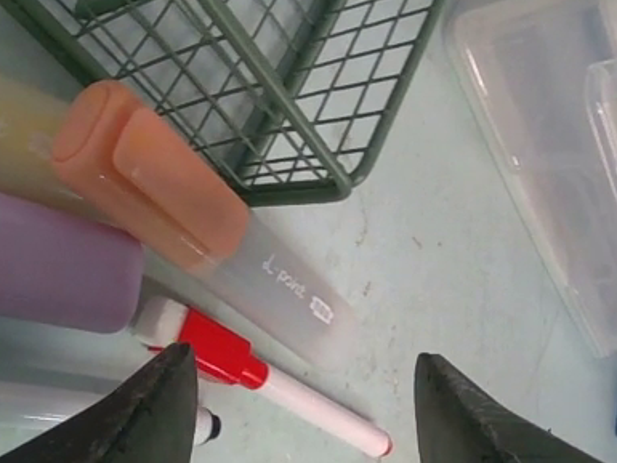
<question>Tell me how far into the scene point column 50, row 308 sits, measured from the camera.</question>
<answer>13.9cm</answer>
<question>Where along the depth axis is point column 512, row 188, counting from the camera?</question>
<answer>32.9cm</answer>
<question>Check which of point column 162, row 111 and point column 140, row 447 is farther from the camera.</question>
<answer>Point column 162, row 111</answer>
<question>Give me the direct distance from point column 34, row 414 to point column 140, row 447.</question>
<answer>5.8cm</answer>
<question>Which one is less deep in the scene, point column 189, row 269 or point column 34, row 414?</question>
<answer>Point column 34, row 414</answer>
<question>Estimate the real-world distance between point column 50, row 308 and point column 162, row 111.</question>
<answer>5.7cm</answer>
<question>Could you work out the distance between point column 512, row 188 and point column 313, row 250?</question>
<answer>14.5cm</answer>
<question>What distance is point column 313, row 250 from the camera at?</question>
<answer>22.3cm</answer>
